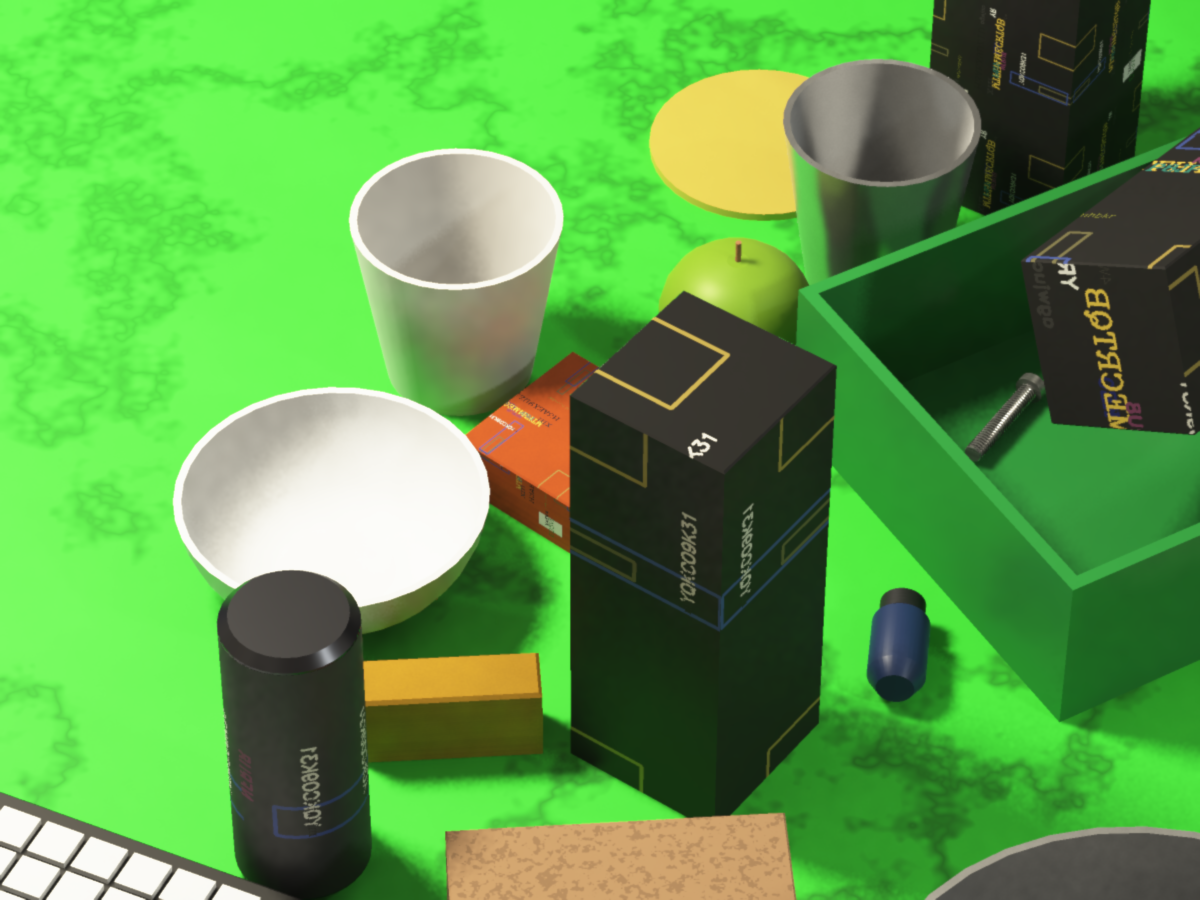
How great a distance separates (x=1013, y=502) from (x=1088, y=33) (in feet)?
0.682

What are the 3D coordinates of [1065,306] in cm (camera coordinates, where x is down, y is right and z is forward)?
(-5.7, 18.5, 187.1)

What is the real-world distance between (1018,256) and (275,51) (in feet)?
1.263

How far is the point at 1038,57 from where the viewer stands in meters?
2.013

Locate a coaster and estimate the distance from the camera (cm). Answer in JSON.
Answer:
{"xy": [729, 144], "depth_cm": 211.9}

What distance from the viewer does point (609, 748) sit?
183.8 cm

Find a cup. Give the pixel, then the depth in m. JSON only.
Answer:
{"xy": [876, 160], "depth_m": 2.055}

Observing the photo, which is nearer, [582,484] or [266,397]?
[582,484]

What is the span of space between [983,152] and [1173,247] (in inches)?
8.98

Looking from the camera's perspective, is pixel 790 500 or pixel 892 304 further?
pixel 892 304

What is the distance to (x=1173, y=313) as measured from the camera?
184.0 cm

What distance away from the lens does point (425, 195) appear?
199.9 centimetres

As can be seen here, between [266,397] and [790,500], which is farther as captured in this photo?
[266,397]

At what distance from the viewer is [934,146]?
2038mm

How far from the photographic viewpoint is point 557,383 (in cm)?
197.0

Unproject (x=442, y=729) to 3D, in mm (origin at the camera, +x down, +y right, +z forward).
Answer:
(109, -62, 1842)

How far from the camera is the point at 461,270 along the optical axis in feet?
6.639

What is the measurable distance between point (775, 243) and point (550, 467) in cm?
19.9

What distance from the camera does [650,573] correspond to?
5.758 feet
